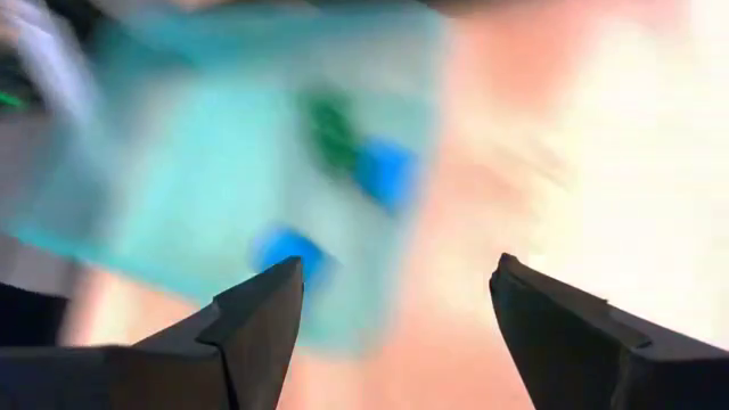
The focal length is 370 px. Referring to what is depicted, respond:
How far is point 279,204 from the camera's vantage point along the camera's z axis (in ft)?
0.873

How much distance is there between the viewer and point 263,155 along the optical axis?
0.287 metres

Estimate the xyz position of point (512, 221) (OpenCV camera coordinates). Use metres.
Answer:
(0.086, 0.009, 0.217)

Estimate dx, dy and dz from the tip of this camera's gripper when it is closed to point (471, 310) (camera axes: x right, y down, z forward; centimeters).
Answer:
(4.8, 3.9, 9.6)

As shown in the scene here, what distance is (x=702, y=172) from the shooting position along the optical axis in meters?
0.197

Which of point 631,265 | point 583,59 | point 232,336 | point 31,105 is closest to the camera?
point 232,336

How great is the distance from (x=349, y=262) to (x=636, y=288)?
0.514 feet

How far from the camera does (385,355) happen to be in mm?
210

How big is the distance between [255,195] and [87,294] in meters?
0.162

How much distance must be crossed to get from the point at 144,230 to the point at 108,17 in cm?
17.6

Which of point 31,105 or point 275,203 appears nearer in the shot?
point 275,203

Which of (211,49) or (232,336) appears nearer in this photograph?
(232,336)

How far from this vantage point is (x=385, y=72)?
0.281 m

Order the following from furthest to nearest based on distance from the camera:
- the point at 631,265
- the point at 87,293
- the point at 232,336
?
1. the point at 87,293
2. the point at 631,265
3. the point at 232,336

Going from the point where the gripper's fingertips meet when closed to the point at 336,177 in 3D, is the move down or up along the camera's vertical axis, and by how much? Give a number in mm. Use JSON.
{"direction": "up", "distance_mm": 40}

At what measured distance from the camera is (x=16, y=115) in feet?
1.303

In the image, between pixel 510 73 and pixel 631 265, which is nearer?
pixel 631 265

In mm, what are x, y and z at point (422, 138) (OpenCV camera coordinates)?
(39, -47, 255)

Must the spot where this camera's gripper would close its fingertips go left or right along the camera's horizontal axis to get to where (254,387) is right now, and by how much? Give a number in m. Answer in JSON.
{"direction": "left", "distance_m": 0.032}

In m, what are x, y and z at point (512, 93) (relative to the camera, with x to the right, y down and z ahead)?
(0.099, -0.077, 0.249)

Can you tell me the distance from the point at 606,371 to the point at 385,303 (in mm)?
163

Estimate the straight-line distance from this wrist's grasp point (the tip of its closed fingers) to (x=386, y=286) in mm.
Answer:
118

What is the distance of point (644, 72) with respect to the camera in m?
0.228

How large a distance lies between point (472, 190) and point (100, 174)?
0.272 metres

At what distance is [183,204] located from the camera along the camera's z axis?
291mm

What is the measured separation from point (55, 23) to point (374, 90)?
0.801 ft

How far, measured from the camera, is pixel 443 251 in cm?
22.2
